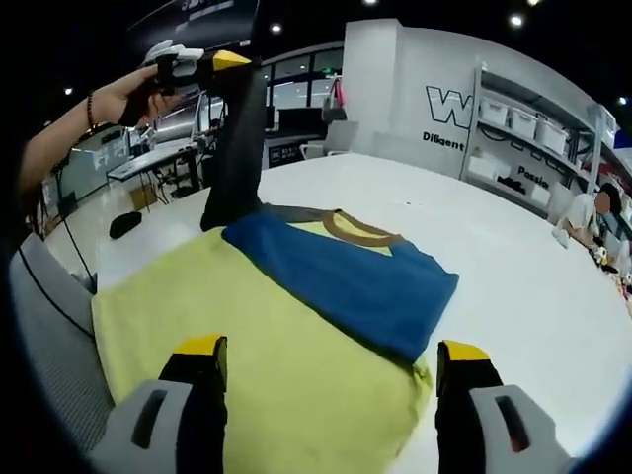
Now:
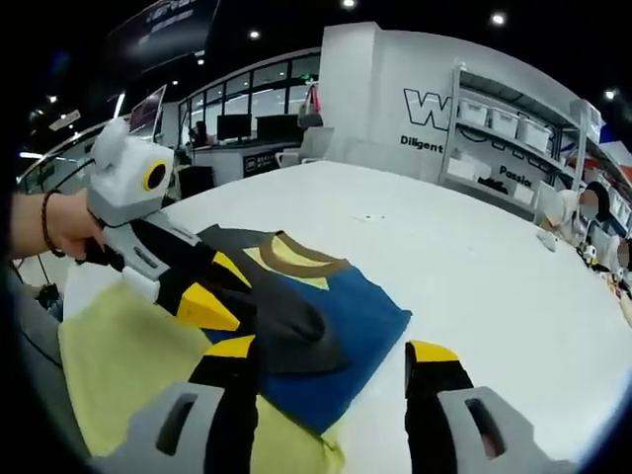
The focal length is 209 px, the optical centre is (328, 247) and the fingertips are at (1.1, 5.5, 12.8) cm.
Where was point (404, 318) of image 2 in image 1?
[453, 279]
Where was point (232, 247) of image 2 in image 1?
[296, 220]
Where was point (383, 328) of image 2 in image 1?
[439, 286]
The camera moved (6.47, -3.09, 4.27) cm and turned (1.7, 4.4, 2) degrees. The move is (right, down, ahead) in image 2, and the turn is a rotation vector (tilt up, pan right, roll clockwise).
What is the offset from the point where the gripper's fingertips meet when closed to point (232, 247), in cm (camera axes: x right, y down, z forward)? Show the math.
Match in image 1: (296, 220)
Lens distortion: too large to triangulate
Depth by eye ≈ 29.1 cm
Right of the camera ≈ -14.4 cm
Down from the camera ≈ 0.0 cm
Offset = (right, down, depth) - fingertips = (-14.4, 0.0, 29.1) - (1.1, 5.5, 12.8) = (-15.5, -5.5, 16.3) cm
Between the fingers? no
